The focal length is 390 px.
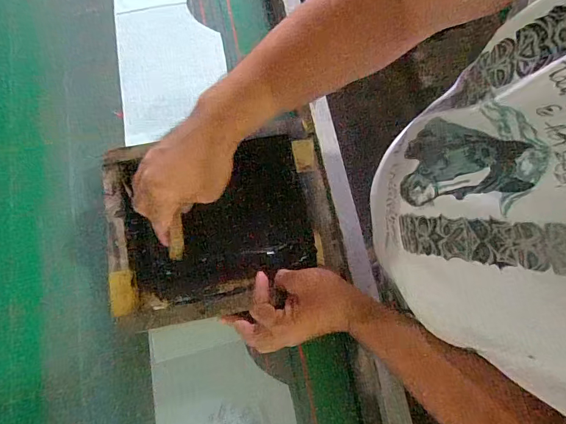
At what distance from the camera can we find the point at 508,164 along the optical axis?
0.285m

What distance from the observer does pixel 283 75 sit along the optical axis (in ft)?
1.298

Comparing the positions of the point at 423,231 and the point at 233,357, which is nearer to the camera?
the point at 423,231

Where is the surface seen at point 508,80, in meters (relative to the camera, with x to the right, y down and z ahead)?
(0.159, -0.093, 0.263)

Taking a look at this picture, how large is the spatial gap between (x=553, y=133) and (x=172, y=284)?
0.462 metres

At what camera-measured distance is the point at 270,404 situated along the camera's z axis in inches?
19.83

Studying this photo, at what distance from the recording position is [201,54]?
65.3 cm

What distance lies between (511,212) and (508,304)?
0.075m

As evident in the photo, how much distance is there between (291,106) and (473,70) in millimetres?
180

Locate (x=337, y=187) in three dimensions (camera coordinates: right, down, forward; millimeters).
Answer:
(84, -38, 588)

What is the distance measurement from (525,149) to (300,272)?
275 millimetres

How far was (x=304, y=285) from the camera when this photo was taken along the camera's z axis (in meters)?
0.458

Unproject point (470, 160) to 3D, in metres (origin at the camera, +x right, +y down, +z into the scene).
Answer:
(0.159, -0.044, 0.320)

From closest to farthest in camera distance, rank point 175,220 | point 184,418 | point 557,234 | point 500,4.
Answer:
point 557,234 < point 500,4 < point 175,220 < point 184,418

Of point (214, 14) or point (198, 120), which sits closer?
point (198, 120)

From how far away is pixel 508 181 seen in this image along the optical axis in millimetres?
282

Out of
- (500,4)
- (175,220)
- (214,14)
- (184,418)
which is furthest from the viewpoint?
(214,14)

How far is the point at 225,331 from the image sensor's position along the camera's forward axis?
531 millimetres

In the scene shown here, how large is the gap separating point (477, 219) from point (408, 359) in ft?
0.631

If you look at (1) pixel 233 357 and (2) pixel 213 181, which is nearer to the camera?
(2) pixel 213 181

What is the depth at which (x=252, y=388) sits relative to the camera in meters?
0.508

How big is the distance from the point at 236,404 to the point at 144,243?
0.242 meters

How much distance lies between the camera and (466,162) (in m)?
0.324
